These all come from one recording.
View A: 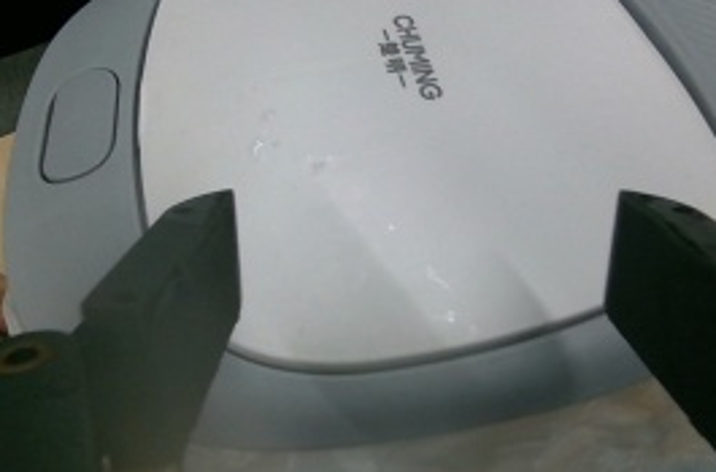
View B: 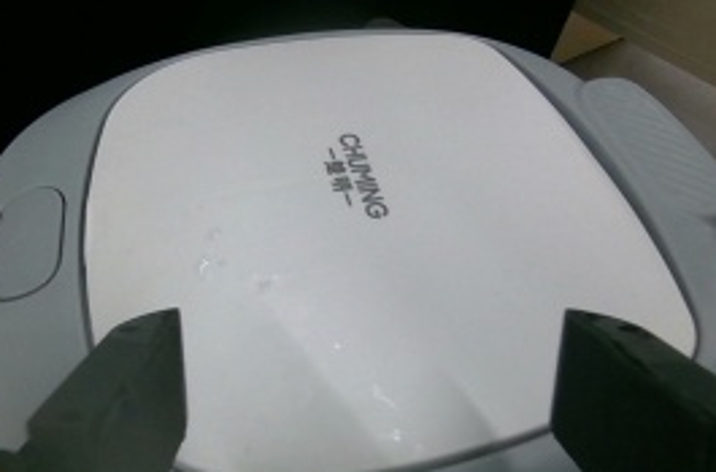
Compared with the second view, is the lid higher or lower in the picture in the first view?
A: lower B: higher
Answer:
B
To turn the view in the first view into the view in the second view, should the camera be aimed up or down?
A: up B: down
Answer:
A
